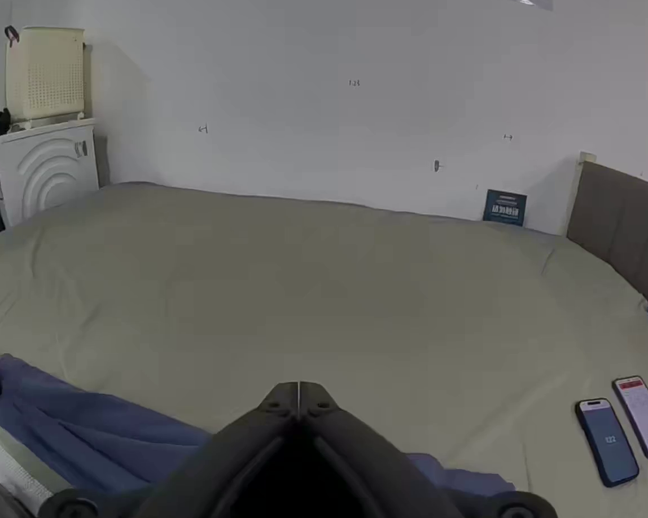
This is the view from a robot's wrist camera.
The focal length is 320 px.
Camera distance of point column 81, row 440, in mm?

235

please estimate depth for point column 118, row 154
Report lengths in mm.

1367

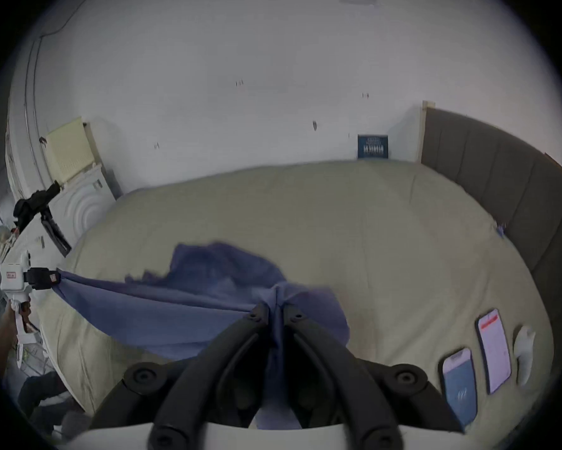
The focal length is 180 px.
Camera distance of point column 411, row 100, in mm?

622

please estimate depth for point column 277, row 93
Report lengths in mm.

716

